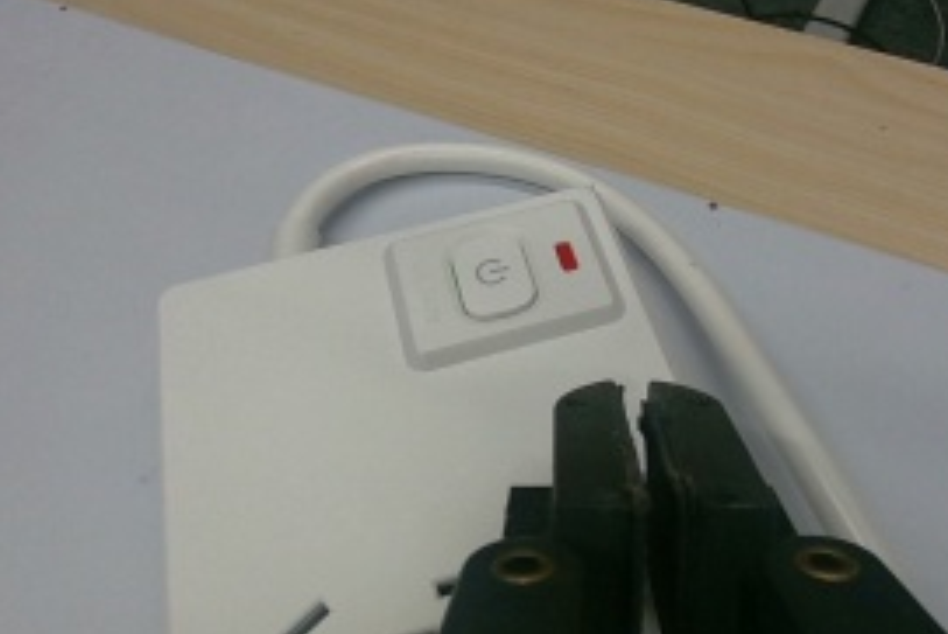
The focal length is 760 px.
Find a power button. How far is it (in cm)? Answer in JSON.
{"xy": [487, 257], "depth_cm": 13.7}
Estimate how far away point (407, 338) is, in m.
0.13
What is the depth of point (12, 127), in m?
0.20
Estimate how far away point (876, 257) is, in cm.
16.9
